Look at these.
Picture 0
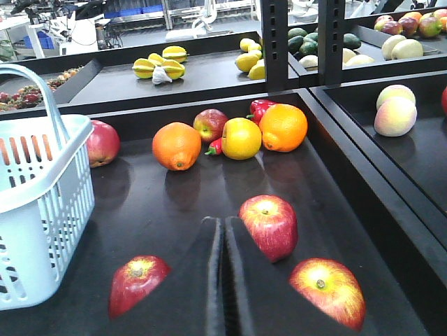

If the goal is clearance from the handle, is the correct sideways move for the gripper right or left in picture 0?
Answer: right
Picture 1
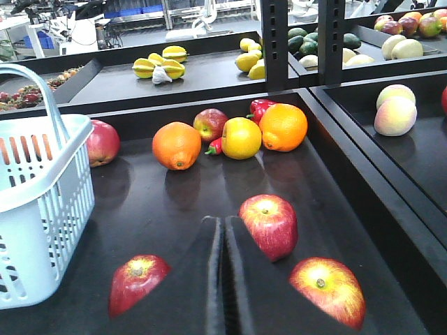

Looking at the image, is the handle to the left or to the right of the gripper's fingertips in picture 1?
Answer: left
